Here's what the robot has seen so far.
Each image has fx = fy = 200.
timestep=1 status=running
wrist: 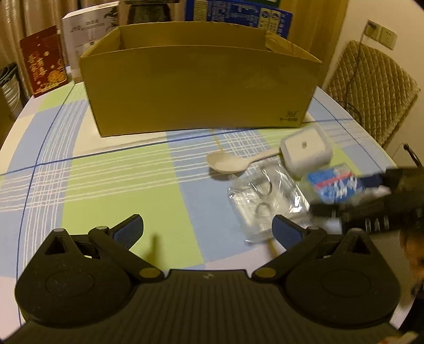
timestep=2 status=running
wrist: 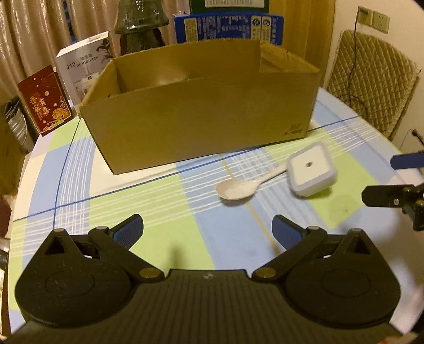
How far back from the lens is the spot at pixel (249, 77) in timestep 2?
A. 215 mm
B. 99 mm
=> A.
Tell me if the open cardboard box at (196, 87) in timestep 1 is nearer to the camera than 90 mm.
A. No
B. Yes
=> A.
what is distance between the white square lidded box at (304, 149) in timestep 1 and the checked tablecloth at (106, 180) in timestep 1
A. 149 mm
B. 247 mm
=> B.
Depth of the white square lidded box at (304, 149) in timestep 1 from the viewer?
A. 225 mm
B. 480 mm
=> A.
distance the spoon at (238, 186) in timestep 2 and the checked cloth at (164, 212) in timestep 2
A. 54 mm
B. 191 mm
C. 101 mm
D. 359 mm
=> C.
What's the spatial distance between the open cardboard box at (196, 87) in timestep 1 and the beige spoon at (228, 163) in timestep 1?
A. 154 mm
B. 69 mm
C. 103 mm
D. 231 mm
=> C.
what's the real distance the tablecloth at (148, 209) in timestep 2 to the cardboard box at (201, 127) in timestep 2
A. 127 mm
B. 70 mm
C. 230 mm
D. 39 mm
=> A.
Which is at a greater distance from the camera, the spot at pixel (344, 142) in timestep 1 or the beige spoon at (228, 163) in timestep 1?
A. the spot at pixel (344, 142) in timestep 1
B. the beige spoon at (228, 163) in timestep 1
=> A.
